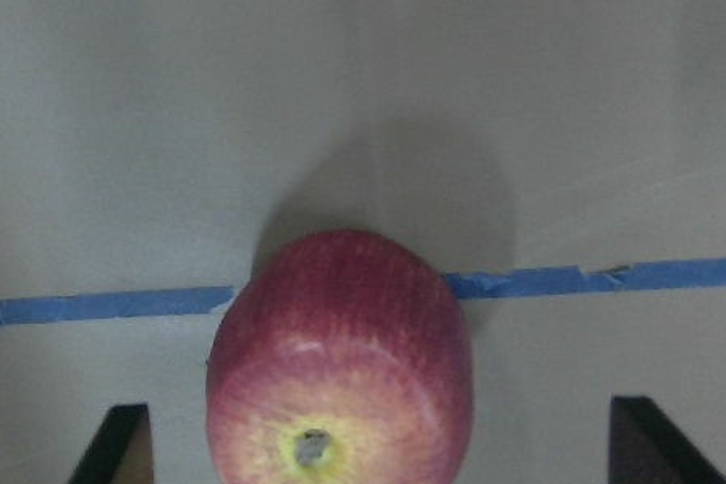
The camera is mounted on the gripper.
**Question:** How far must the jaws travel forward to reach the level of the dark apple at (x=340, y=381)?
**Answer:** 2.1 centimeters.

